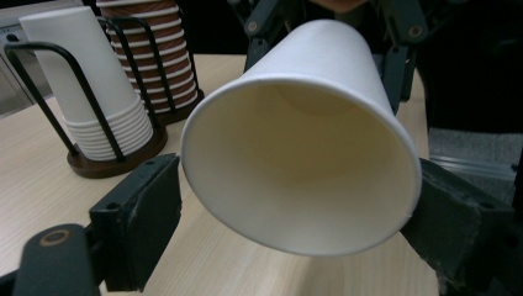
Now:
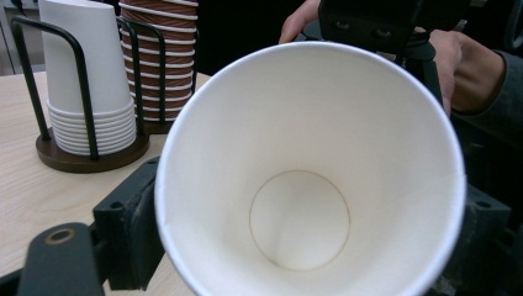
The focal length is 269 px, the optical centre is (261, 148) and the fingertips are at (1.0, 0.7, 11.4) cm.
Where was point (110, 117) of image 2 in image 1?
[122, 117]
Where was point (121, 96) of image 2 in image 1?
[126, 95]
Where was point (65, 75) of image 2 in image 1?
[69, 88]
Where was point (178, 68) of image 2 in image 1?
[172, 53]
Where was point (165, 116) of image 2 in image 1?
[175, 103]
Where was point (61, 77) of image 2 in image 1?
[66, 91]
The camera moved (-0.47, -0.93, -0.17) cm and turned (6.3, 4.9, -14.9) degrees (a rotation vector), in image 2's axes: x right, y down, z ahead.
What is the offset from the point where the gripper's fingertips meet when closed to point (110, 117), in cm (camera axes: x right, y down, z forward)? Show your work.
Match in image 1: (122, 117)
Lens distortion: small
Corrected for the turn = (122, 117) rotated by (-6.3, -4.9, 14.9) degrees = (103, 107)
Shift in y = 107 - 117 = -10 px
Pixels from centre = 107 - 148 = -41 px
Depth = (focal length * move down - pixels from centre * move ahead) / shift = (269 * (-0.93) - (-41) * (-0.17)) / (-10) = (-250.17 - 6.97) / (-10) = -257.14 / (-10) = 25.7 cm
Right of the camera: about -14.6 cm
Down from the camera: about -3.0 cm
From the fingertips = (right, down, depth) - fingertips = (-14.6, -3.0, 25.7) - (1.0, 0.7, 11.4) = (-15.6, -3.7, 14.3) cm
If I closed now, would that point be between the fingertips? no
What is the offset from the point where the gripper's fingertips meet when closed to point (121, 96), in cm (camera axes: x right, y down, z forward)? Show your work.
Match in image 1: (126, 95)
Lens distortion: small
Corrected for the turn = (126, 95) rotated by (-6.3, -4.9, 14.9) degrees = (115, 87)
Shift in y = 87 - 96 = -9 px, too small to triangulate
Depth: about 25.9 cm
Right of the camera = (x - centre x) * depth / focal length = (121 - 261) * 25.9 / 269 = -13.5 cm
Down from the camera = (y - centre y) * depth / focal length = (96 - 148) * 25.9 / 269 = -5.0 cm
From the fingertips = (right, down, depth) - fingertips = (-13.5, -5.0, 25.9) - (1.0, 0.7, 11.4) = (-14.5, -5.7, 14.5) cm
If I closed now, would that point be between the fingertips? no
